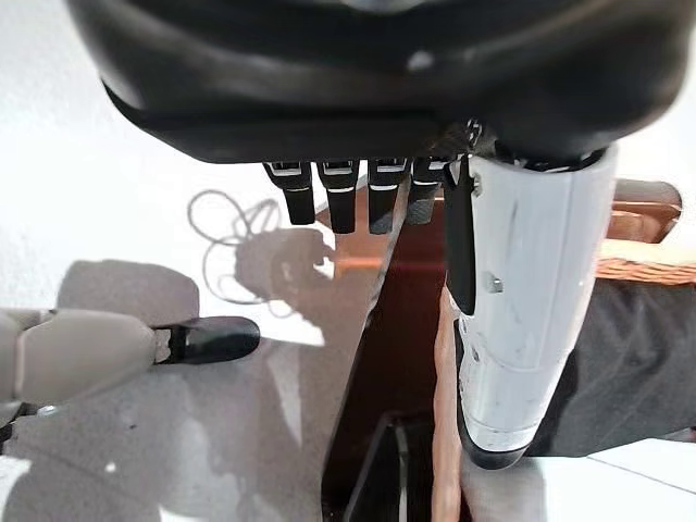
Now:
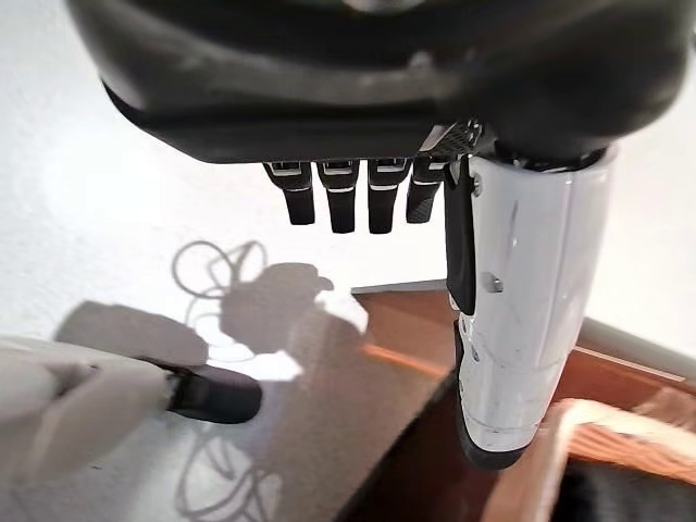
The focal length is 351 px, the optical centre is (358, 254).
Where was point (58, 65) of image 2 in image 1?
out of view
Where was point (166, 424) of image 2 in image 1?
[179, 376]
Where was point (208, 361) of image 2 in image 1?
[196, 314]
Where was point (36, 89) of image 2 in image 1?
out of view
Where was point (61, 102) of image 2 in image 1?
out of view
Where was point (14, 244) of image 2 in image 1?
out of view
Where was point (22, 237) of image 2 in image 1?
out of view
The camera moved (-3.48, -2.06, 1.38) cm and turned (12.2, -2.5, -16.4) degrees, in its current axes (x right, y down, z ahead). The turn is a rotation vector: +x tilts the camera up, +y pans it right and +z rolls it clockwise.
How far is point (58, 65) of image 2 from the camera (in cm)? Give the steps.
Same point in image 1: out of view, so can't triangulate
Depth by eye ≈ 50.2 cm
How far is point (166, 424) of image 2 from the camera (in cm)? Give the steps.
Same point in image 1: (179, 376)
Lens distortion: small
Without the rotation = (179, 376) rotated by (-12.2, 2.5, 16.4) degrees = (144, 403)
Parallax in x = 144 - 166 = -22 px
Pixels from centre = 144 - 358 = -214 px
Depth = (focal length * move right - pixels from centre * move ahead) / parallax = (351 * (-3.48) - (-214) * 1.38) / (-22) = (-1221.48 - (-295.32)) / (-22) = -926.16 / (-22) = 42.1 cm
